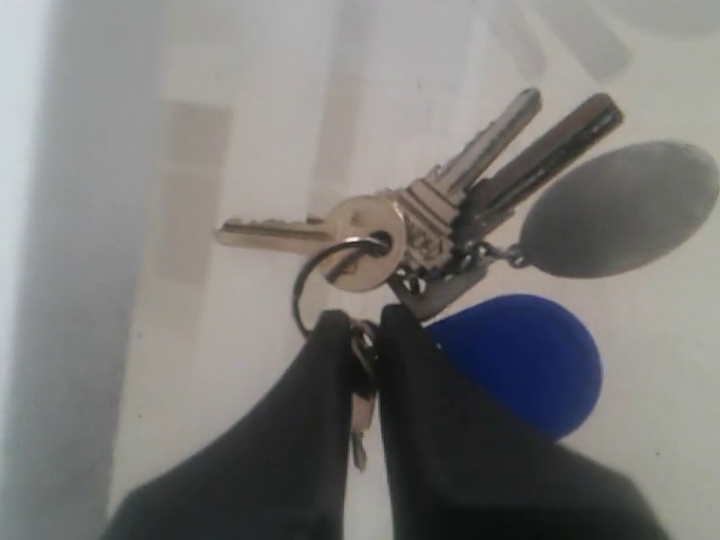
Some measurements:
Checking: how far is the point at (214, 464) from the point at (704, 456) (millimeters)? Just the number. 239
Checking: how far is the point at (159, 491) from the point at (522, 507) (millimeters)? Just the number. 39
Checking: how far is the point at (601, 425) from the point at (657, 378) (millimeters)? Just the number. 32
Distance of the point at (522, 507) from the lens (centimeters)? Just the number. 5.4
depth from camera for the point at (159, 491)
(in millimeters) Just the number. 63
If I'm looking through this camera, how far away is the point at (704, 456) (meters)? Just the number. 0.232
